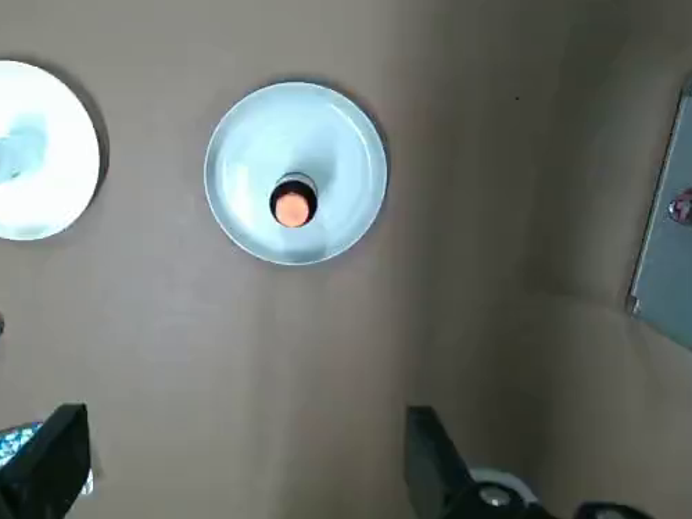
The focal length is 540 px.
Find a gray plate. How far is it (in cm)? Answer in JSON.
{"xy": [347, 129], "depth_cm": 54.6}
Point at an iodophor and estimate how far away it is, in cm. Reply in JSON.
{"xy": [294, 201], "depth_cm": 46.7}
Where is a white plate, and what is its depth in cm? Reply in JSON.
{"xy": [56, 100], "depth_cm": 54.3}
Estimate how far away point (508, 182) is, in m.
0.554
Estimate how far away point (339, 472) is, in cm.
64.3
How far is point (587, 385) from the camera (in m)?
0.601
